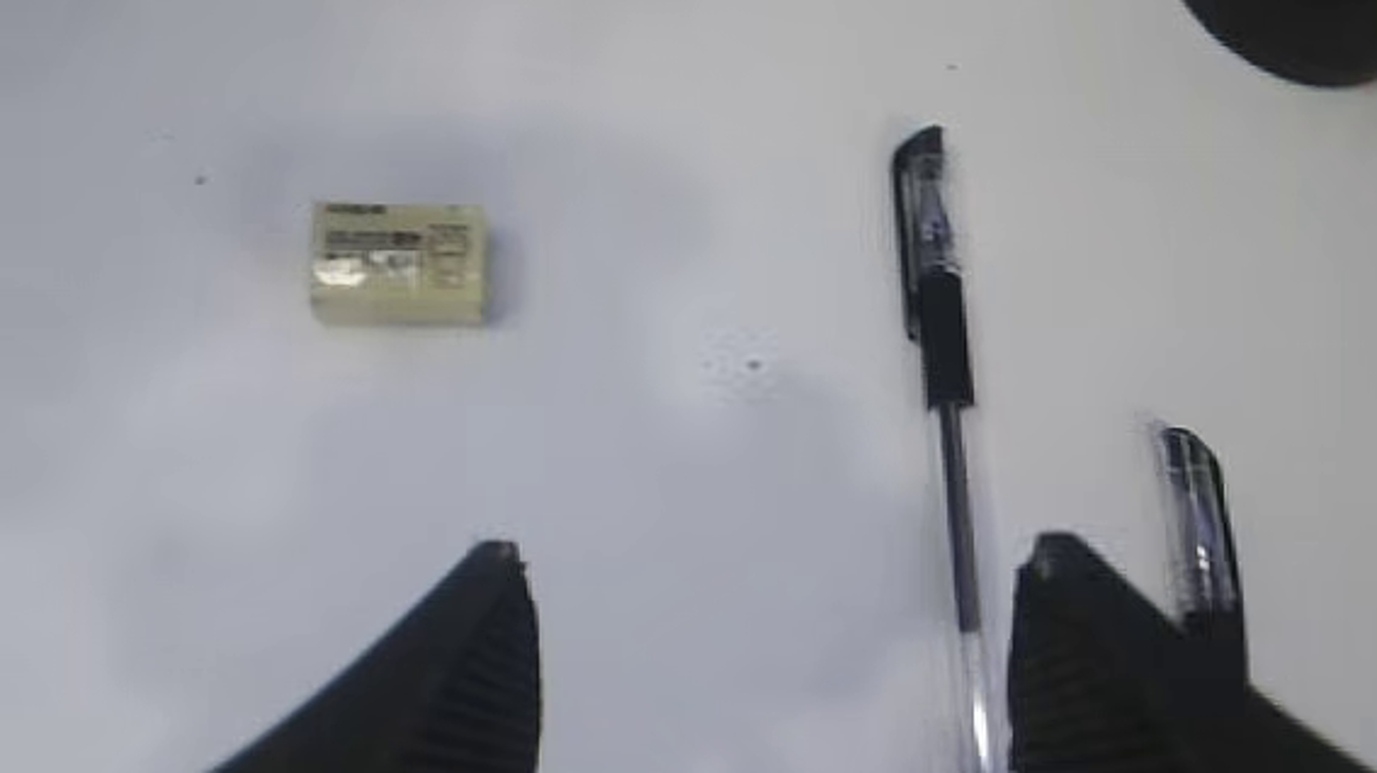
The length of the eraser is what (cm)? Round it. Format: JSON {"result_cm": 3}
How distant is the pen at pixel x=948, y=416 from the eraser at pixel x=401, y=261 (cm)? Round it. Format: JSON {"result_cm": 12}
Does the eraser stretch wider than 4 cm? Format: JSON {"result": false}
